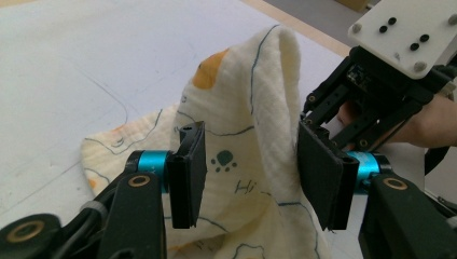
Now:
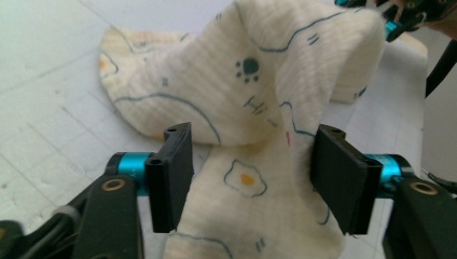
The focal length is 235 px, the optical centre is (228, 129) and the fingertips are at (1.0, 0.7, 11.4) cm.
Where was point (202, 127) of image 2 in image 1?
[206, 228]
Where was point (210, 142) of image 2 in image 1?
[218, 234]
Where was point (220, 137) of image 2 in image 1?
[225, 228]
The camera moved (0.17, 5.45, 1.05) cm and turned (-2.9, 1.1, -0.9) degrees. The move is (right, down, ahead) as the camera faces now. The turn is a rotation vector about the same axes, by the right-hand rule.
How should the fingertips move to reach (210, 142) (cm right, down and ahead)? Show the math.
Match in image 1: (218, 234)
Lens distortion: small
With the camera's turn undone = (218, 234) rotated by (2.9, -1.1, 0.9) degrees = (212, 220)
Disparity in y = 220 - 142 = 78 px
Pixels from centre = 220 - 129 = 91 px
Depth = (focal length * move down - pixels from centre * move ahead) / disparity = (235 * 5.45 - 91 * 1.05) / 78 = (1280.75 - 95.55) / 78 = 1185.2 / 78 = 15.2 cm
Right of the camera = (x - centre x) * depth / focal length = (210 - 228) * 15.2 / 235 = -1.2 cm
Down from the camera = (y - centre y) * depth / focal length = (142 - 129) * 15.2 / 235 = 0.8 cm
Offset = (right, down, depth) - fingertips = (-1.2, 0.8, 15.2) - (1.0, 0.7, 11.4) = (-2.2, 0.1, 3.8) cm
Between the fingers? no
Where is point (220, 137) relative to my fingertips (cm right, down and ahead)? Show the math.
Match in image 1: (225, 228)
Lens distortion: small
With the camera's turn undone = (225, 228) rotated by (2.9, -1.1, 0.9) degrees = (219, 214)
Disparity in y = 214 - 137 = 77 px
Pixels from centre = 214 - 129 = 85 px
Depth = (focal length * move down - pixels from centre * move ahead) / disparity = (235 * 5.45 - 85 * 1.05) / 77 = (1280.75 - 89.25) / 77 = 1191.5 / 77 = 15.5 cm
Right of the camera = (x - centre x) * depth / focal length = (220 - 228) * 15.5 / 235 = -0.5 cm
Down from the camera = (y - centre y) * depth / focal length = (137 - 129) * 15.5 / 235 = 0.5 cm
Offset = (right, down, depth) - fingertips = (-0.5, 0.5, 15.5) - (1.0, 0.7, 11.4) = (-1.5, -0.2, 4.1) cm
Between the fingers? no
